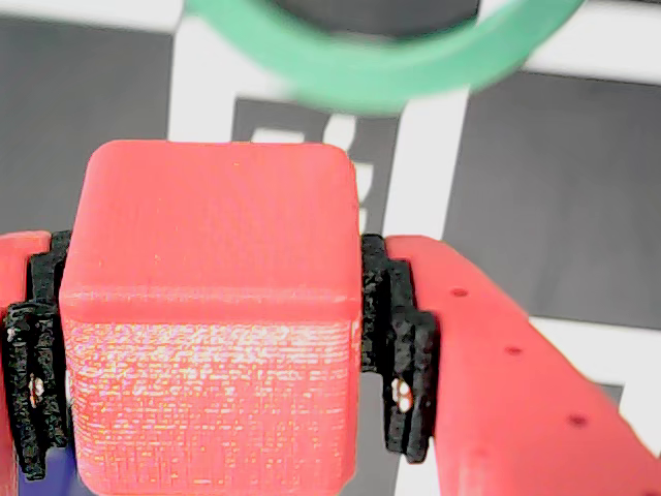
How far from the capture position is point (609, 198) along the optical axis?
17.7 cm

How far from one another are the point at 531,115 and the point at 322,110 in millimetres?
52

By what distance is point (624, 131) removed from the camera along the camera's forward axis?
17.0 centimetres

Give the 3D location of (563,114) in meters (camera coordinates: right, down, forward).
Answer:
(0.053, -0.033, 0.168)

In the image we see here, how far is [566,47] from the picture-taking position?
162mm

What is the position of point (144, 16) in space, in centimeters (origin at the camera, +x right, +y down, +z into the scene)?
(-5.2, -5.6, 16.2)

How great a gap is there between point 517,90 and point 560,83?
0.011 m

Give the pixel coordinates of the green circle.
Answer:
[382, 68]

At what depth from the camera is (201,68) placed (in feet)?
0.546

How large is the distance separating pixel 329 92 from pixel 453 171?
0.038 meters

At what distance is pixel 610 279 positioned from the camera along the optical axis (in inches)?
7.36

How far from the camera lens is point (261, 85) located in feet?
0.549

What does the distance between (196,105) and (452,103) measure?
0.212ft

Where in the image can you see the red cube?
(212, 221)

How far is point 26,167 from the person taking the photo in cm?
17.9

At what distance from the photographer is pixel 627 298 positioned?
190 millimetres
